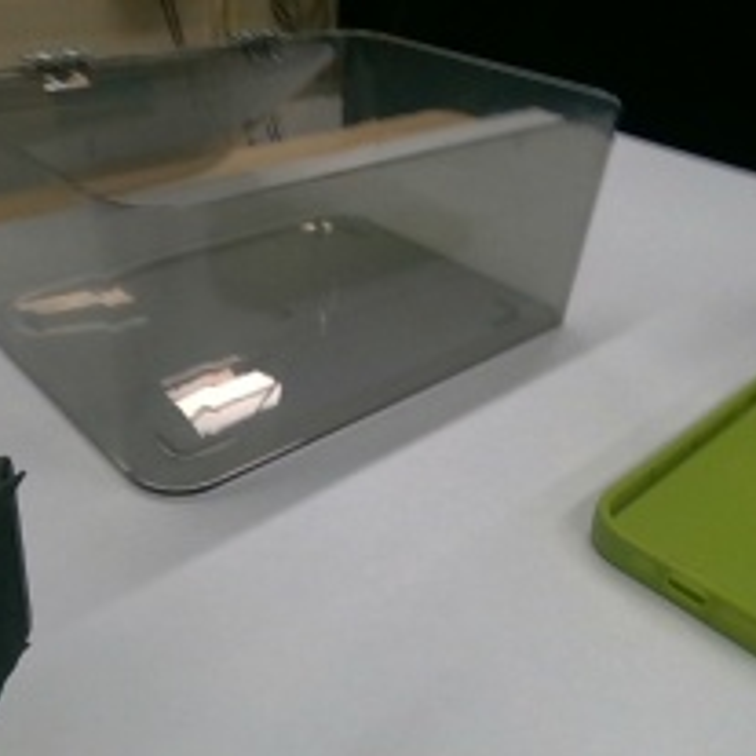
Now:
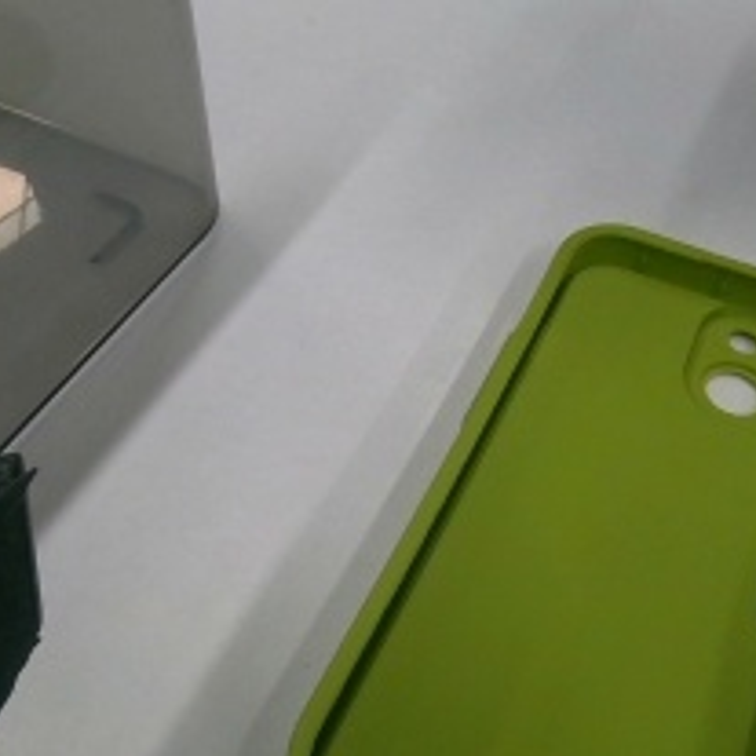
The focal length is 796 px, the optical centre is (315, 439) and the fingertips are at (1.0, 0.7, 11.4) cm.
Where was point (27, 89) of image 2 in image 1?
[455, 247]
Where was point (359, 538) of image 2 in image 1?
[625, 465]
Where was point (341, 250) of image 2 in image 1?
[633, 352]
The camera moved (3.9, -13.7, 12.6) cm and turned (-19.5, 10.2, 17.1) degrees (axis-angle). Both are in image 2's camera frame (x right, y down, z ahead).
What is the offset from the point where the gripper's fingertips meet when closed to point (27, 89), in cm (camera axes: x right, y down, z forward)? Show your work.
In image 1: (455, 247)
Lens distortion: small
Without the rotation = (455, 247) rotated by (19.5, -10.2, -17.1) degrees = (207, -90)
Disparity in x = 207 - 27 = 180 px
Pixels from centre = 207 - 315 = -108 px
Depth = (focal length * move right - pixels from centre * move ahead) / disparity = (796 * 3.9 - (-108) * 12.6) / 180 = (3104.4 - (-1360.8)) / 180 = 4465.2 / 180 = 24.8 cm
Right of the camera ≈ -9.1 cm
Down from the camera ≈ -11.0 cm
Offset = (right, down, depth) - fingertips = (-9.1, -11.0, 24.8) - (1.0, 0.7, 11.4) = (-10.1, -11.7, 13.4) cm
Between the fingers? no
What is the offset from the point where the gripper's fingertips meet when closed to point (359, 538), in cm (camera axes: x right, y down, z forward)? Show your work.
In image 1: (625, 465)
Lens distortion: small
Without the rotation = (625, 465) rotated by (19.5, -10.2, -17.1) degrees = (439, 120)
Disparity in y = 120 - 538 = -418 px
Pixels from centre = 120 - 439 = -319 px
Depth = (focal length * move down - pixels from centre * move ahead) / disparity = (796 * (-13.7) - (-319) * 12.6) / (-418) = (-10905.2 - (-4019.4)) / (-418) = -6885.8 / (-418) = 16.5 cm
Right of the camera = (x - centre x) * depth / focal length = (359 - 315) * 16.5 / 796 = 0.9 cm
Down from the camera = (y - centre y) * depth / focal length = (538 - 439) * 16.5 / 796 = 2.1 cm
Offset = (right, down, depth) - fingertips = (0.9, 2.1, 16.5) - (1.0, 0.7, 11.4) = (-0.1, 1.4, 5.1) cm
Between the fingers? no
